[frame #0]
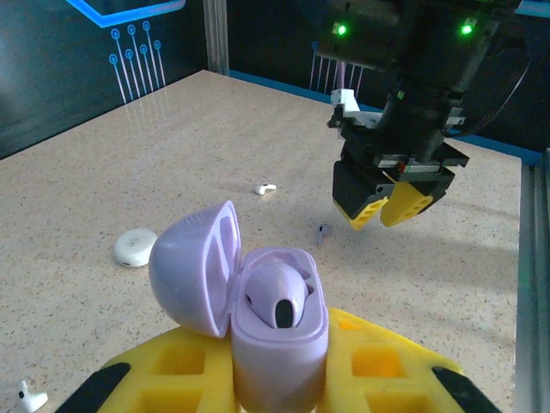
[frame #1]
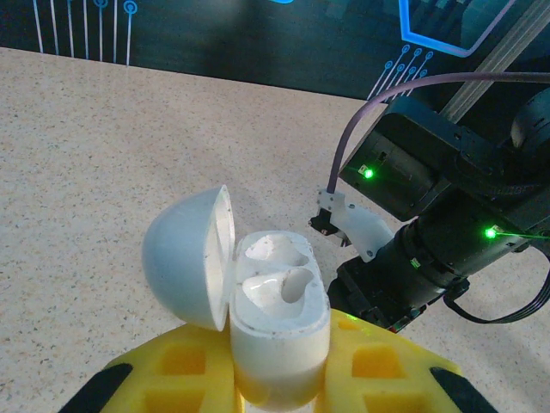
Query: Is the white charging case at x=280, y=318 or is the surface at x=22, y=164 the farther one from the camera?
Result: The surface at x=22, y=164
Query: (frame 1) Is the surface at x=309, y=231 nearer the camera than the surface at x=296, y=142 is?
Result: Yes
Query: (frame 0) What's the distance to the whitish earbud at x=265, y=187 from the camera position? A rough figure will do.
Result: ~47 cm
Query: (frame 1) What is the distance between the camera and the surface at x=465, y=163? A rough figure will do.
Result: ~20 cm
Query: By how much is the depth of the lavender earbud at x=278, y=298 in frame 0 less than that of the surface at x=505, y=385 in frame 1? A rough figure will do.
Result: 32 cm
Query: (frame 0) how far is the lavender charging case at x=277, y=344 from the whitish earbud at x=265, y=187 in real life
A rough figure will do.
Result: ~41 cm
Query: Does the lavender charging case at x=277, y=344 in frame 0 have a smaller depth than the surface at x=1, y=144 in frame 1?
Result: Yes
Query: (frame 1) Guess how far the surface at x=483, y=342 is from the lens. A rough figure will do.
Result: ~41 cm
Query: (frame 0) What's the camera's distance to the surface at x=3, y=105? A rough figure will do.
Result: ~49 cm
